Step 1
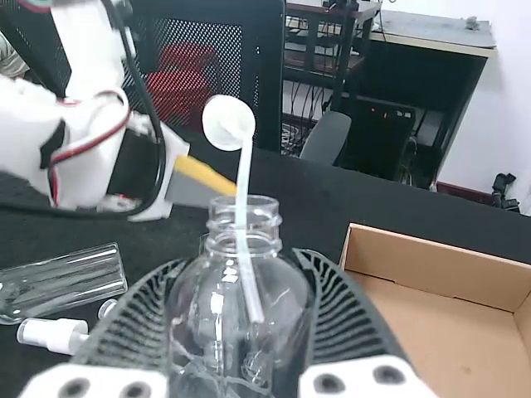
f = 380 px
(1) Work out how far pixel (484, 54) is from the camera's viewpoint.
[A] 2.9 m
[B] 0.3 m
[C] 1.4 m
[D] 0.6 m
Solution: C
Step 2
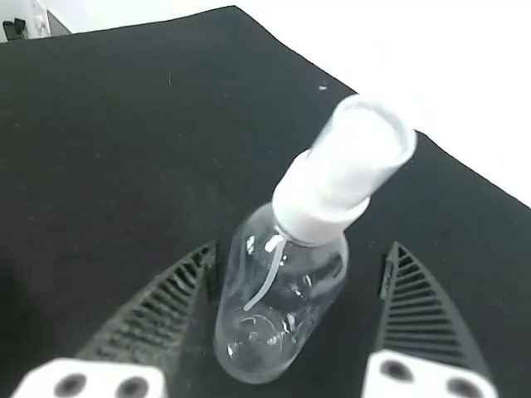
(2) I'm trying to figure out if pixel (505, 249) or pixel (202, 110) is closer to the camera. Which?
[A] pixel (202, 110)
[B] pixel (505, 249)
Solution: B
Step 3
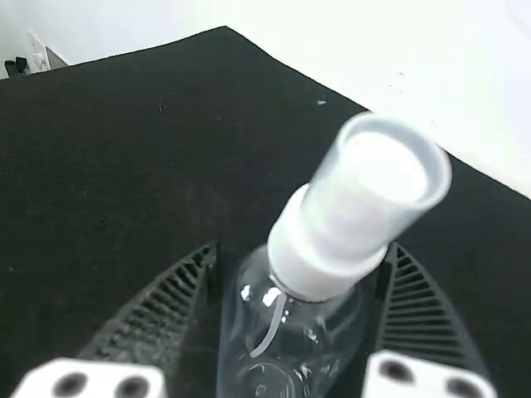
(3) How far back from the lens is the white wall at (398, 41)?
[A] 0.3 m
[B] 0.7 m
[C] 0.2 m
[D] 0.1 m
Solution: A
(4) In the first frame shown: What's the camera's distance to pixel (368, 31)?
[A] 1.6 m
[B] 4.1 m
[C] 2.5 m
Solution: A
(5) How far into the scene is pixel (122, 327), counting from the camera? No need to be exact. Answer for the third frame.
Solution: 0.1 m
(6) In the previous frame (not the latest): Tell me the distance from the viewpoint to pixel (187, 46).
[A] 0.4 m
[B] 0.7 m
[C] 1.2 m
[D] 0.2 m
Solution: A
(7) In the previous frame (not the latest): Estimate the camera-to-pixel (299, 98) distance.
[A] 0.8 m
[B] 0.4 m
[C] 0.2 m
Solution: B
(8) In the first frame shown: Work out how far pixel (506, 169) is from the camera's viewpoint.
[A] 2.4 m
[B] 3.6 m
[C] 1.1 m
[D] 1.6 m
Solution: D
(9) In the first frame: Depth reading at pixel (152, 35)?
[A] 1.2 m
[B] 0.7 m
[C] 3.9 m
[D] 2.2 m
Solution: B
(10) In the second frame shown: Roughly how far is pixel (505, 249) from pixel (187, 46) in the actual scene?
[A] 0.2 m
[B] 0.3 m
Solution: B
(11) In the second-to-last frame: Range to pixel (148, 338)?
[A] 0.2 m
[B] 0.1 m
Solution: B
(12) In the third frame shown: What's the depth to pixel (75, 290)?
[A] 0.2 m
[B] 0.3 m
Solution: A
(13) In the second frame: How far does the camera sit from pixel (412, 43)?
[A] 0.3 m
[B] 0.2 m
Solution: A
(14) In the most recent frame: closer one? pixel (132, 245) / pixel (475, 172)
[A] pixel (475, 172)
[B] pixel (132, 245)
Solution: B
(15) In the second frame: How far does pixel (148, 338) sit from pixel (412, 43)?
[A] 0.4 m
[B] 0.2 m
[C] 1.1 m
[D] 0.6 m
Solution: A
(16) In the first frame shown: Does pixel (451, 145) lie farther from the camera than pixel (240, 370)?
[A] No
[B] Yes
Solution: B
